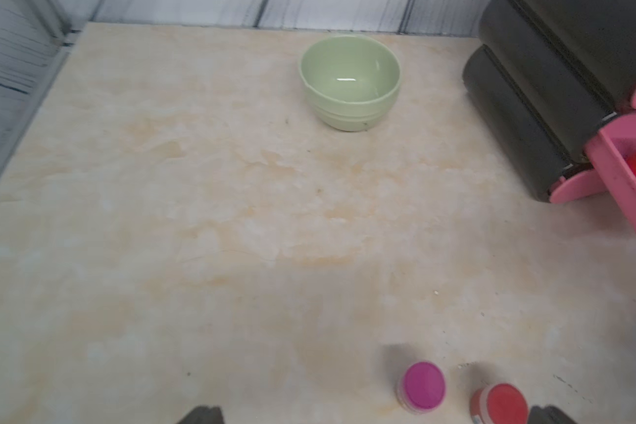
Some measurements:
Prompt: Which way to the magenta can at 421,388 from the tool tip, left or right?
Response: right

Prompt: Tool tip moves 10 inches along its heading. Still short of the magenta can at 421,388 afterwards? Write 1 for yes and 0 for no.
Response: 0

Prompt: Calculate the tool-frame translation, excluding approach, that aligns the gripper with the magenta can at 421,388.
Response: right 1.6 inches / down 4.5 inches

